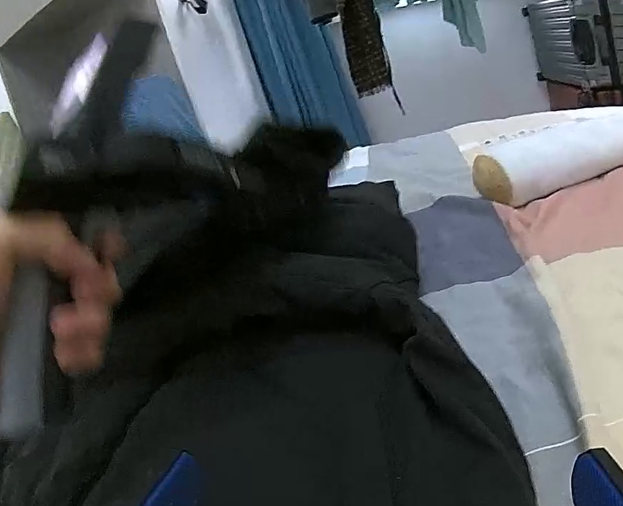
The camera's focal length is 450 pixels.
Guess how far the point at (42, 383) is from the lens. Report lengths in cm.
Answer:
18.0
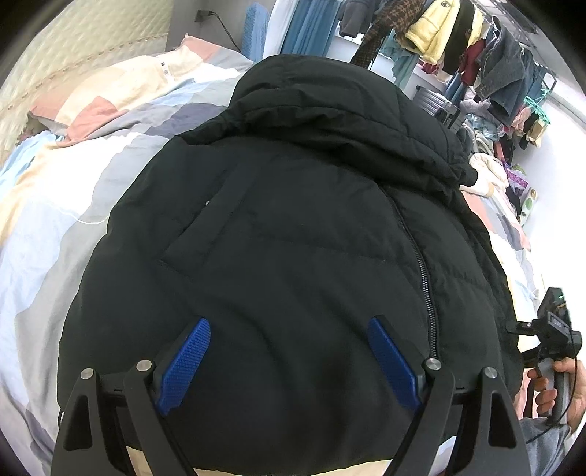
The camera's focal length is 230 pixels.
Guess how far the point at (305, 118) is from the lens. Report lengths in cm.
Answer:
25.4
